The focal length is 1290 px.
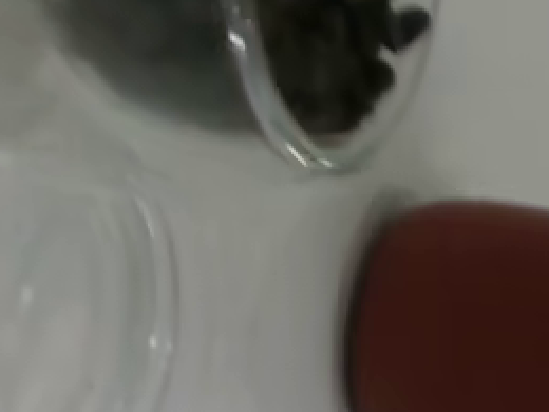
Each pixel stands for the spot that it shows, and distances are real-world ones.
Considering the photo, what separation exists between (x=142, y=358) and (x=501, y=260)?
0.129 m

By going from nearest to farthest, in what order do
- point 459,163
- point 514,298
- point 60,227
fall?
point 60,227 → point 514,298 → point 459,163

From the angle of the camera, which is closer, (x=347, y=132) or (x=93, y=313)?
(x=347, y=132)

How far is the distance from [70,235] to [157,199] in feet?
0.111

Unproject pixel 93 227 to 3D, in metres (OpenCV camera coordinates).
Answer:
(-0.039, 0.005, 0.285)

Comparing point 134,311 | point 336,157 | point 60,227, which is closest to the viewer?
point 336,157

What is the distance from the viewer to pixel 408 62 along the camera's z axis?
238mm

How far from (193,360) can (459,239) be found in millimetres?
108

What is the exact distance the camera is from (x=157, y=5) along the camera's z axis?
0.197 meters

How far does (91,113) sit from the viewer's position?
28.1 centimetres

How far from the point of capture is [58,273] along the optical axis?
0.903 ft

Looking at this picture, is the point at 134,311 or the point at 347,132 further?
the point at 134,311

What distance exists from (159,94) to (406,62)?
0.162ft

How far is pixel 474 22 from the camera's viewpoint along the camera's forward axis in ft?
1.622

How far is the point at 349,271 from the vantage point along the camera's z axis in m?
0.409

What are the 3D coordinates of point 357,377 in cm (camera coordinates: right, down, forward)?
(2.6, 5.4, 40.4)

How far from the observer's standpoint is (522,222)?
400 mm

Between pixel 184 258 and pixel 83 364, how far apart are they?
0.145ft

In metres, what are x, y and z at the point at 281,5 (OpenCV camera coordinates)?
(0.001, -0.031, 0.203)

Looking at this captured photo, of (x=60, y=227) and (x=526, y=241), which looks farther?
(x=526, y=241)

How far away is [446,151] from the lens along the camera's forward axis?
481mm

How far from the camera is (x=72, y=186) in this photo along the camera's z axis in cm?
27.6

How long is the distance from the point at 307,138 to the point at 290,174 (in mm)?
159
